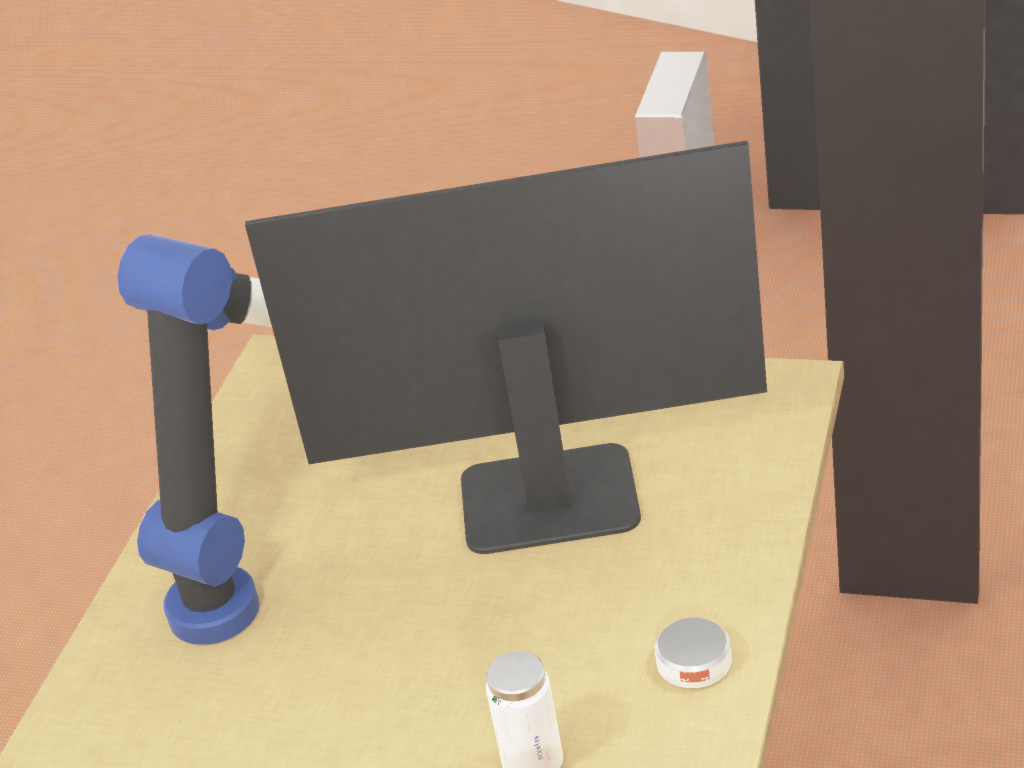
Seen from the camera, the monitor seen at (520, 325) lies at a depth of 2.2 metres.
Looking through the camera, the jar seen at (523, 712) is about 2.0 metres away.
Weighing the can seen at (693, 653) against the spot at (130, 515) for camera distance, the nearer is the can seen at (693, 653).
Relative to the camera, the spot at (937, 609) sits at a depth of 3.5 metres.
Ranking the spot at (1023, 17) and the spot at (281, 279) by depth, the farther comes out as the spot at (1023, 17).
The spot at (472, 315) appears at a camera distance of 2.2 metres.
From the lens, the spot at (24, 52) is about 5.9 metres away.
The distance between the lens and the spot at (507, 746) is 2.0 metres.
